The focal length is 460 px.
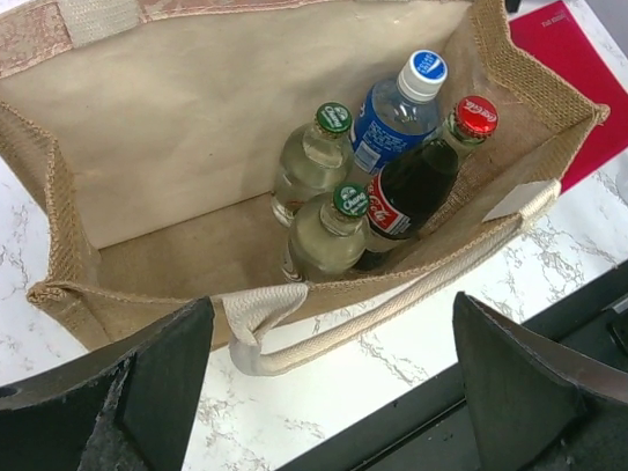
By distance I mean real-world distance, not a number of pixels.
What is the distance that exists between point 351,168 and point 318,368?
0.20 metres

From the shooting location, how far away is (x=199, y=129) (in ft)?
1.21

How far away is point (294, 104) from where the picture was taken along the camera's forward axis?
0.39 metres

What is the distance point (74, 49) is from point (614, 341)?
59.1cm

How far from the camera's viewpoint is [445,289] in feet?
1.63

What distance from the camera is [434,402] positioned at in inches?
17.66

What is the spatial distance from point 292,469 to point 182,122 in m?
0.31

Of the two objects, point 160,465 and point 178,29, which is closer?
point 160,465

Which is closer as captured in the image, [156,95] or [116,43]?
[116,43]

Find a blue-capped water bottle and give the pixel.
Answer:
(398,112)

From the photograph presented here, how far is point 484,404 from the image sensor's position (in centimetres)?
11.4

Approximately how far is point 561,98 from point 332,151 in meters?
0.16

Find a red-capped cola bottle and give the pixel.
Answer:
(416, 182)

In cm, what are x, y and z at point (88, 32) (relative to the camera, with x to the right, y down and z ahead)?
(-11.7, -10.5, 24.3)

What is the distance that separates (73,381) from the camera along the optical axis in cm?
8.1

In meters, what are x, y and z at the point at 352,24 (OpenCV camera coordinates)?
(0.027, -0.147, 0.317)

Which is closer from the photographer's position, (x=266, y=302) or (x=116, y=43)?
(x=266, y=302)

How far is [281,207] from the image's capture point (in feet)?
1.44

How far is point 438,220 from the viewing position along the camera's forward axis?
369mm
